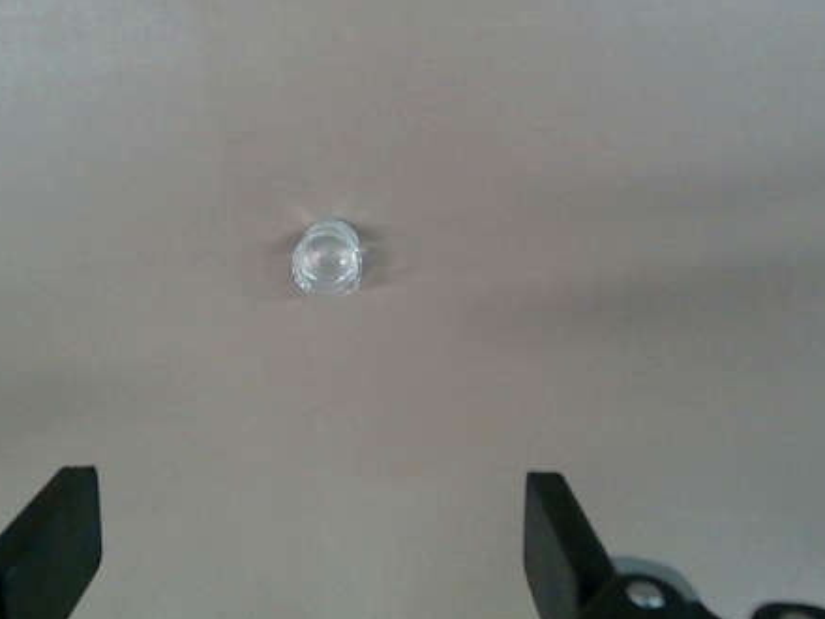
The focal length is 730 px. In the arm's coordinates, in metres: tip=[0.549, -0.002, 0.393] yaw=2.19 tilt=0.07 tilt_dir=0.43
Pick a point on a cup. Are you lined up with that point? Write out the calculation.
Cup: at (329, 256)
Spot straight below the gripper: (353, 208)
Gap right in the picture ≈ -0.018 m
Gap up in the picture ≈ -0.032 m
Picture right, in the arm's axes = (cos(yaw), sin(yaw)) = (cos(2.19), sin(2.19)) = (-0.580, 0.814)
Picture up, in the arm's axes = (-sin(yaw), cos(yaw)) = (-0.814, -0.580)
Move = gap right * picture right + gap up * picture up = -0.018 * (-0.580, 0.814) + (-0.032) * (-0.814, -0.580) = (0.036, 0.004) m
Target = tip + move = (0.549, -0.002) + (0.036, 0.004) = (0.585, 0.002) m
Distance to move = sqrt(0.036^2 + 0.004^2) = 0.036 m
Lined up (within 0.02 m)? 0.036 >= 0.02, so no
